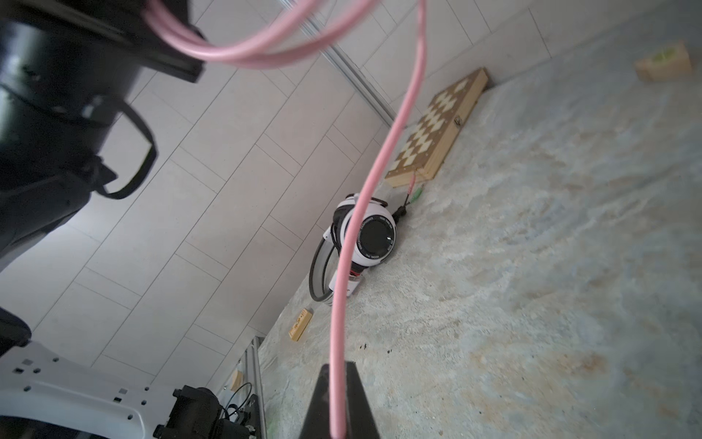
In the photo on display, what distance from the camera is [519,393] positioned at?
0.188m

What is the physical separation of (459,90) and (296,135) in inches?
16.22

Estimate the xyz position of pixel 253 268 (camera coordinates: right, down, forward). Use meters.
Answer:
(-0.237, 0.084, 0.686)

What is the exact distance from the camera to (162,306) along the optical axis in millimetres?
622

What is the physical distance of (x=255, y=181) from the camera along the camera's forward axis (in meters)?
0.668

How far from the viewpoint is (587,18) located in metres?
0.350

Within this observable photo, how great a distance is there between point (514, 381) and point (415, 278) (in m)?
0.160

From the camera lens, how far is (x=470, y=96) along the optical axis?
1.554ft

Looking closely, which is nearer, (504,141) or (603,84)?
(603,84)

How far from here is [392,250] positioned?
42.2 cm

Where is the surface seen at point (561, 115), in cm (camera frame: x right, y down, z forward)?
(27.6, -14.0, 30.5)

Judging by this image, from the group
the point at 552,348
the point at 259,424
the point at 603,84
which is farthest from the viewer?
the point at 259,424

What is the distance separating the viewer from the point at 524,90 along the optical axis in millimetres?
386

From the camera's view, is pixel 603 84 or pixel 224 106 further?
pixel 224 106

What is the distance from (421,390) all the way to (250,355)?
1.770 ft

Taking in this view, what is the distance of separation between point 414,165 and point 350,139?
0.332 metres

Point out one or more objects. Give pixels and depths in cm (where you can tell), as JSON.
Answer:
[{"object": "pink cord", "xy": [337, 342]}, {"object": "white-and-black plastic headset", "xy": [374, 240], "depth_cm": 38.7}]

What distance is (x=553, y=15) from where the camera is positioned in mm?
369
